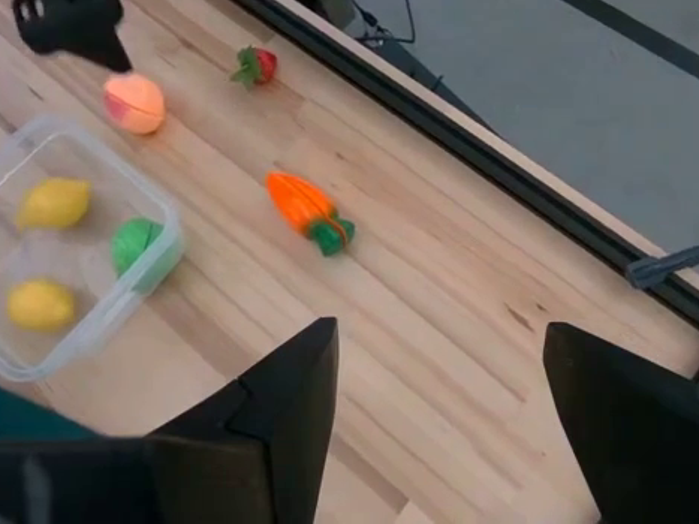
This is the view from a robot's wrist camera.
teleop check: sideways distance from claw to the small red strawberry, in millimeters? left: 133 millimeters
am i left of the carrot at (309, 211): no
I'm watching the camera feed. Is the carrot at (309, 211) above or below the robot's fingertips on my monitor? above
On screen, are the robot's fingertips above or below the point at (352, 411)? above
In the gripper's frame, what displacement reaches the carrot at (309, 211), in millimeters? left: 77 millimeters; down: 49 millimeters; forward: 294 millimeters
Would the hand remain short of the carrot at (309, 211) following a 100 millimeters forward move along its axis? yes
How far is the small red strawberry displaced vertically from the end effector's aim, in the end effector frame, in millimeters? up: 69 millimeters
